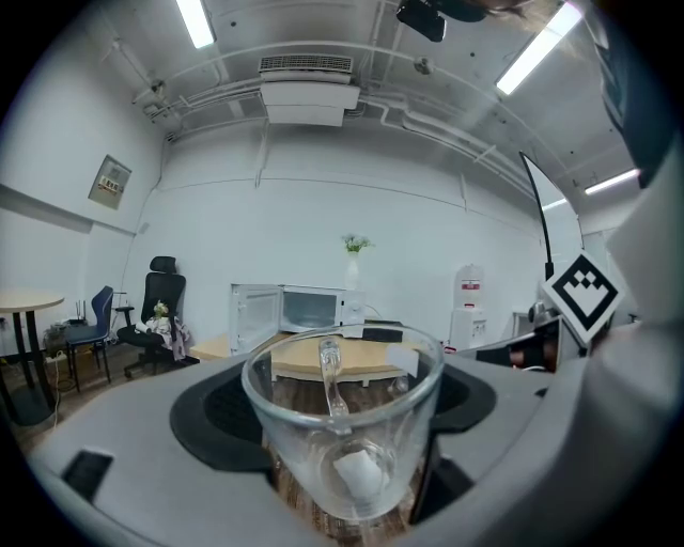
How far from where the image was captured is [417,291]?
1645 mm

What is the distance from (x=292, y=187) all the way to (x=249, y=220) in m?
0.583

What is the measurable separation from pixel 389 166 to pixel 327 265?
4.836 ft

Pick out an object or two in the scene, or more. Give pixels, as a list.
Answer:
- cup (344, 428)

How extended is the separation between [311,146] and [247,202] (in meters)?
1.037

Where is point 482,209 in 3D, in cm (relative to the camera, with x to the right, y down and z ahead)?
(211.5, -95.8, 186.3)

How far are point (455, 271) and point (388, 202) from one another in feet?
3.821

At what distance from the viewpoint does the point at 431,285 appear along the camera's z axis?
166.9cm

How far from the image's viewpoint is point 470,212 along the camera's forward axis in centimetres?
182.7

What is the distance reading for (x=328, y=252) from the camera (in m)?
1.576

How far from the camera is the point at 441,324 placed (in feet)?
5.431

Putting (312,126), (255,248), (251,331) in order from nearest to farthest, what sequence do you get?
(251,331) → (255,248) → (312,126)

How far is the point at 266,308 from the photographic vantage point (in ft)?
2.206

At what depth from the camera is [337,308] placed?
2.607 ft

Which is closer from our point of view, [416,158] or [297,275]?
[297,275]

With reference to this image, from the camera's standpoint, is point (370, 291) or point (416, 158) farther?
point (416, 158)

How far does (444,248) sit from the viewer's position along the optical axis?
1.723 m

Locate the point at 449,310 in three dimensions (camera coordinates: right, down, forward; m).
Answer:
(1.281, 0.436, 1.678)
